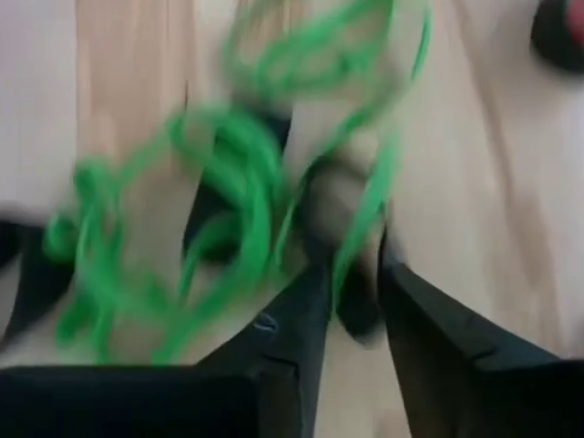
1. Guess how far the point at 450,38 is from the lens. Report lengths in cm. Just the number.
14.0
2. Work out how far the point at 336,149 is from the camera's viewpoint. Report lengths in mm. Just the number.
133
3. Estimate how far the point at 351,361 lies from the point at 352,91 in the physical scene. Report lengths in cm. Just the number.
9.0
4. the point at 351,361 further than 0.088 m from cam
yes
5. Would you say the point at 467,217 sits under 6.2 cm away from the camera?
no
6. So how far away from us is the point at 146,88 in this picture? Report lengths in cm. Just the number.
14.1
